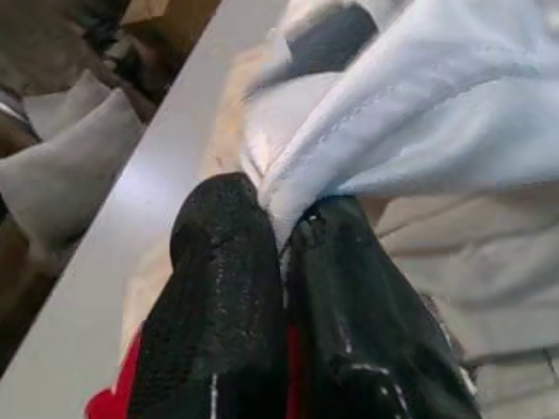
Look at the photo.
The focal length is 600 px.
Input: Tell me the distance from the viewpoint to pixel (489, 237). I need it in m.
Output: about 0.25 m
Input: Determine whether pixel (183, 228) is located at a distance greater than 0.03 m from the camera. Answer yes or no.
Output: yes
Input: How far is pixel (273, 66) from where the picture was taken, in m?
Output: about 0.13 m
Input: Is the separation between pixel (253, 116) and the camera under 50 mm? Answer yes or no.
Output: no
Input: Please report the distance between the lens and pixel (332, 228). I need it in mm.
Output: about 76 mm
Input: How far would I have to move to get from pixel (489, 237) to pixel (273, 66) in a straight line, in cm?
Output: about 16 cm
